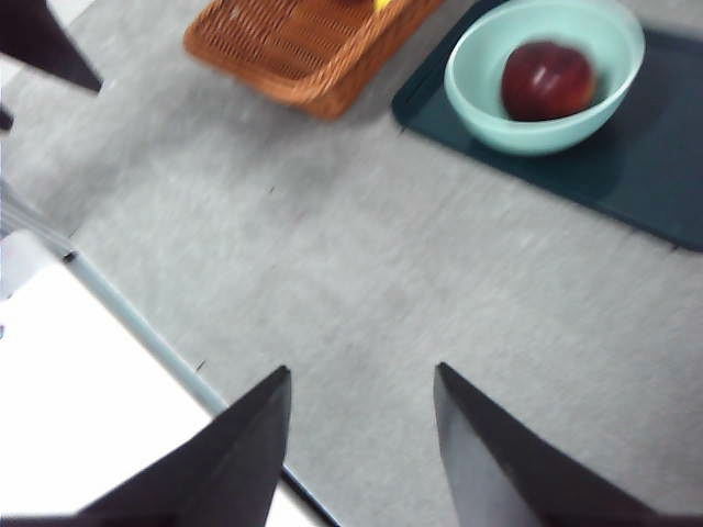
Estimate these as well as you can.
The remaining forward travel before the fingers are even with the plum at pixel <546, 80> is 23.6 cm.
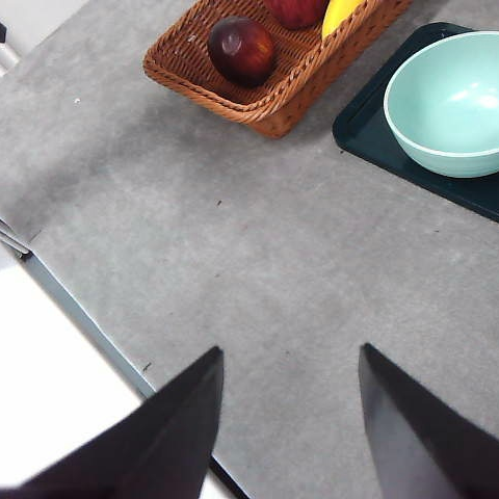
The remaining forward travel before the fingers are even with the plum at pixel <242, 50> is 38.6 cm.
